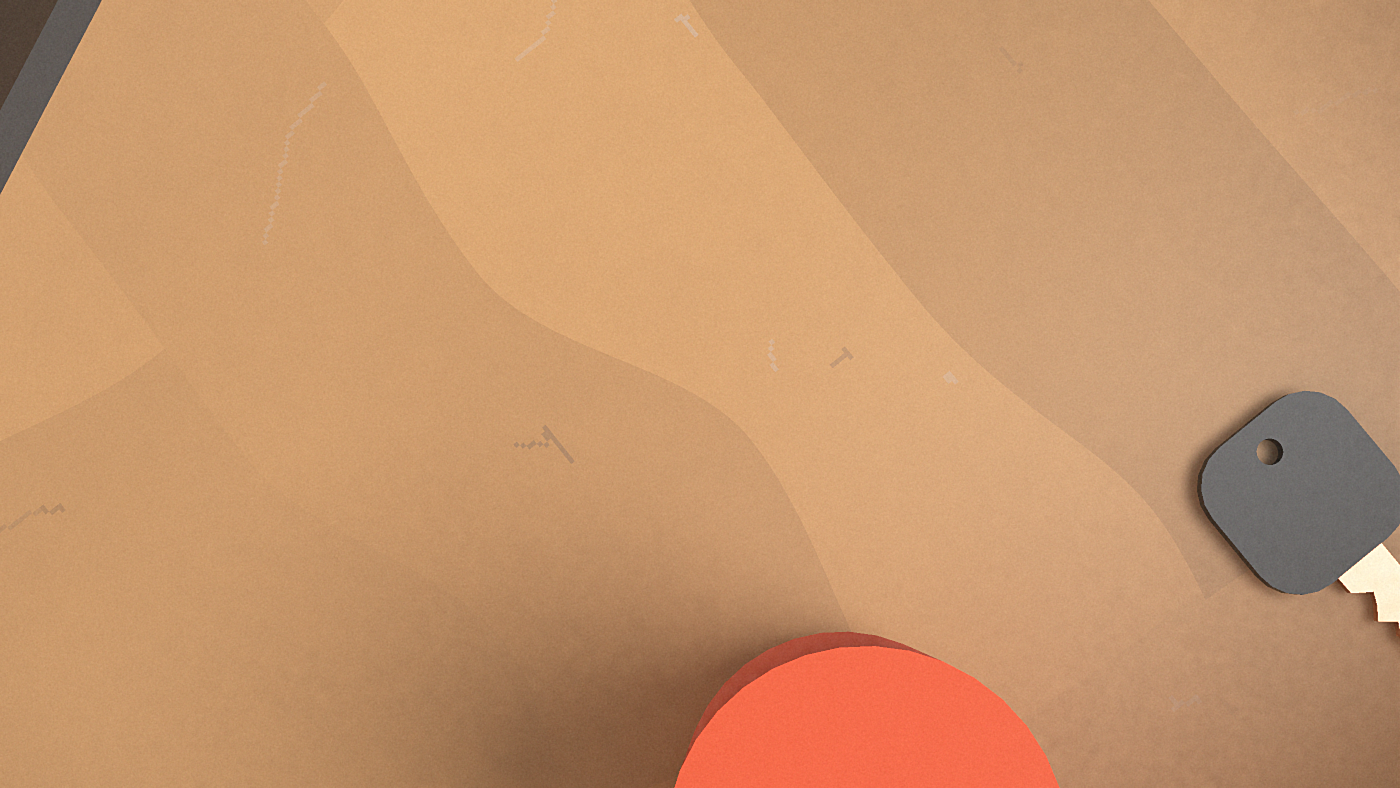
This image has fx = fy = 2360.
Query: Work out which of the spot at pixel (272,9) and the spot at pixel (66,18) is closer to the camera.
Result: spot at pixel (66,18)
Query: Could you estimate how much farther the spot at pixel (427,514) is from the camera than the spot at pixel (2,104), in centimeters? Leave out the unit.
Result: 15.6
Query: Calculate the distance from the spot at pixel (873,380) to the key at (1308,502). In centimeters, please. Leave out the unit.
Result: 6.8
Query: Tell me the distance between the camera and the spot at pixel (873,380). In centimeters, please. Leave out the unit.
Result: 36.2
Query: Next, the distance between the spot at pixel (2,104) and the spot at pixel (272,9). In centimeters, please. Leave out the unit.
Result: 16.6
